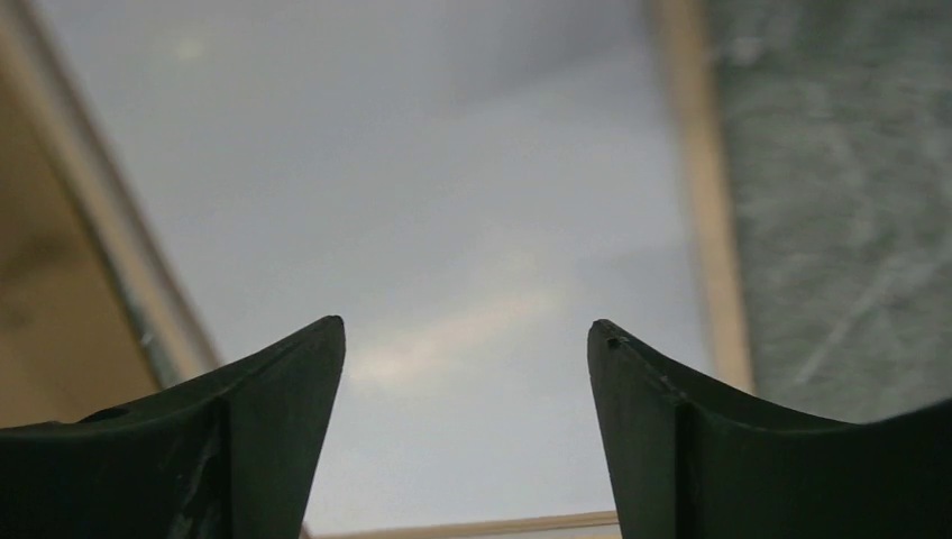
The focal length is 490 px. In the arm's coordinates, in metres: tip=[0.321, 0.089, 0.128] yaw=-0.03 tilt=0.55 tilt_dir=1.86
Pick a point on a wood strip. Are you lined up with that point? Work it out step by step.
Wood strip: at (702, 140)
Spot straight below the gripper: (518, 224)
Offset right in the picture ≈ 0.087 m
Offset up in the picture ≈ 0.046 m
Picture right, in the arm's axes = (cos(yaw), sin(yaw)) = (cos(-0.03), sin(-0.03)) = (1.000, -0.030)
Picture up, in the arm's axes = (-sin(yaw), cos(yaw)) = (0.030, 1.000)
Move = offset right × picture right + offset up × picture up = 0.087 × (1.000, -0.030) + 0.046 × (0.030, 1.000) = (0.088, 0.043) m
New position = tip + move = (0.321, 0.089) + (0.088, 0.043) = (0.409, 0.132) m
Length of the move = √(0.088² + 0.043²) = 0.098 m
Lined up (within 0.02 m)? 0.098 ≥ 0.02, so no
